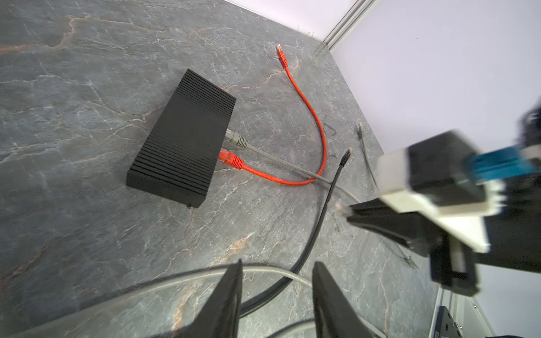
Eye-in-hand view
In this photo, the way the black ribbed switch must go, left or right, to reach the red plug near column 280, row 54 is right.
the black ribbed switch is the destination; in depth from the camera, the red plug goes closer
The vertical direction in the image that takes the gripper toward the red plug is up.
Vertical direction in the photo, the black ribbed switch to the red plug: up.
